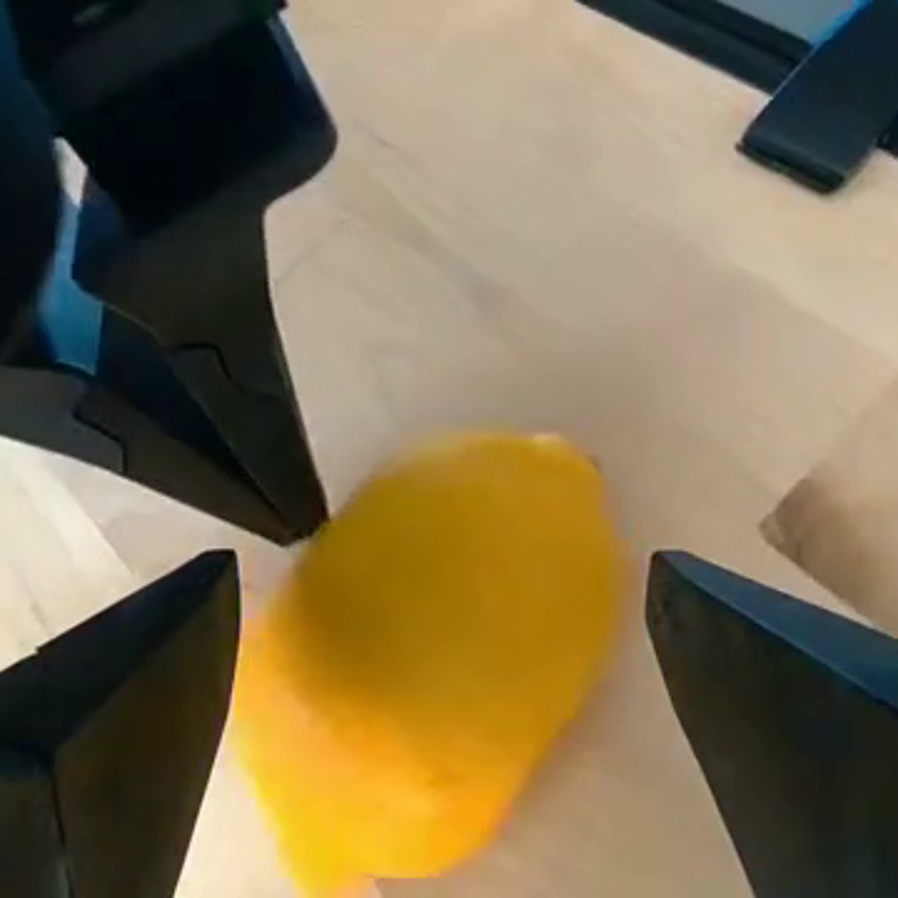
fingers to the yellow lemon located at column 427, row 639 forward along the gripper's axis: 0.008 m.
